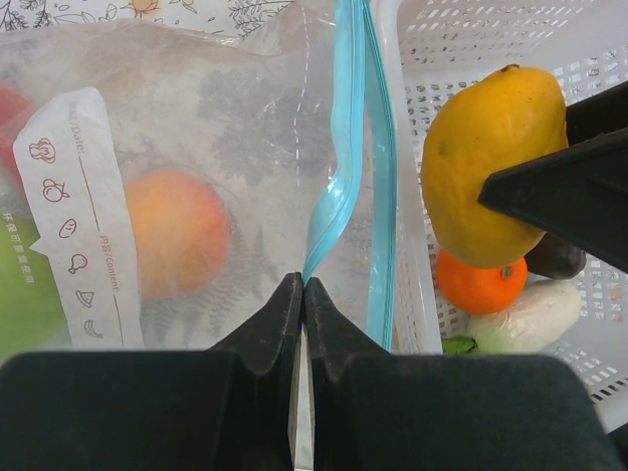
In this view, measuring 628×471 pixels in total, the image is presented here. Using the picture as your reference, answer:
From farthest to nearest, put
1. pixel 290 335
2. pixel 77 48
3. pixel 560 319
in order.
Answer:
pixel 560 319 → pixel 77 48 → pixel 290 335

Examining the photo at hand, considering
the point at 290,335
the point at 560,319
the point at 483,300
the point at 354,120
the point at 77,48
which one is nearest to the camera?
the point at 290,335

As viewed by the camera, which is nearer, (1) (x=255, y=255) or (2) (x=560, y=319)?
(1) (x=255, y=255)

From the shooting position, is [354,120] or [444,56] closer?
[354,120]

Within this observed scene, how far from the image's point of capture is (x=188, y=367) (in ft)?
0.11

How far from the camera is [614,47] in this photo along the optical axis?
1.100 ft

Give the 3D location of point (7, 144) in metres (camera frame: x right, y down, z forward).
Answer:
(-0.188, -0.056, 0.236)

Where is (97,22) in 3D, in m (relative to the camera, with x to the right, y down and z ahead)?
(-0.148, -0.146, 0.265)

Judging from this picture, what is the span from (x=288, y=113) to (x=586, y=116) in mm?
196

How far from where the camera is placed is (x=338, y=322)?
9.7 cm

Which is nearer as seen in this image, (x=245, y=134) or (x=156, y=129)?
(x=156, y=129)

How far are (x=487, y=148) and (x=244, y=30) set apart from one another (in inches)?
8.87

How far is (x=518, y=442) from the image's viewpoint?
3.0 cm

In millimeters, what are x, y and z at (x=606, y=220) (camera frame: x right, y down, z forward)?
(101, -5, 136)

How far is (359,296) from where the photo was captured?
1.122ft

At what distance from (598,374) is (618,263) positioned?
29.9cm

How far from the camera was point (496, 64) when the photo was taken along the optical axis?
0.38 metres

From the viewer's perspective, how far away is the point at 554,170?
139 mm

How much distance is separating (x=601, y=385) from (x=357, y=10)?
37.8cm

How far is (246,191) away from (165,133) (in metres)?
0.07

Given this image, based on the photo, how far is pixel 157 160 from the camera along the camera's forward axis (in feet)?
0.92

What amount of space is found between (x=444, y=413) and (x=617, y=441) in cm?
54.8

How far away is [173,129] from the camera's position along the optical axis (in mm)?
284
